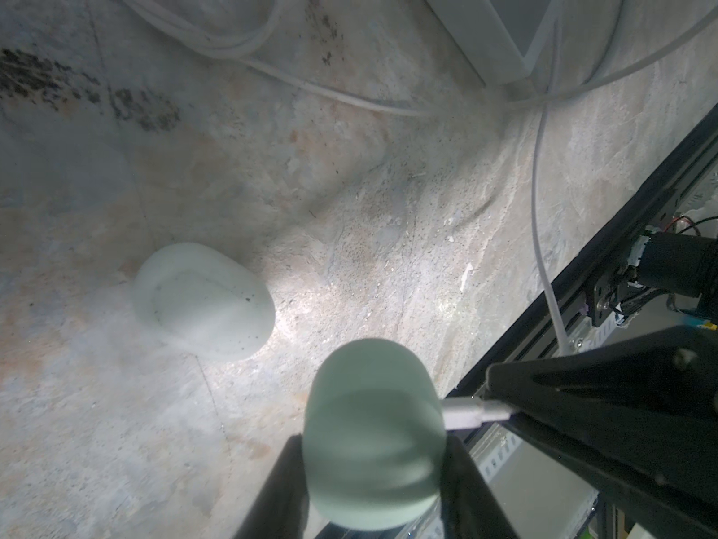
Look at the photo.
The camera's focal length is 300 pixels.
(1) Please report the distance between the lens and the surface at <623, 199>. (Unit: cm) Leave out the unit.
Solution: 32.3
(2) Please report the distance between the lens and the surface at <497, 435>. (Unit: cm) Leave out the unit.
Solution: 30.5
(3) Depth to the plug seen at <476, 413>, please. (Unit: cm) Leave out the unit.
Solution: 10.2
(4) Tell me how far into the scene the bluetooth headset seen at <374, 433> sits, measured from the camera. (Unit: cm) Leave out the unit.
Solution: 7.5
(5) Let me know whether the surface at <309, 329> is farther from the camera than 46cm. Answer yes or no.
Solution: No
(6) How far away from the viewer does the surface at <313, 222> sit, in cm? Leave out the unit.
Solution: 17.0
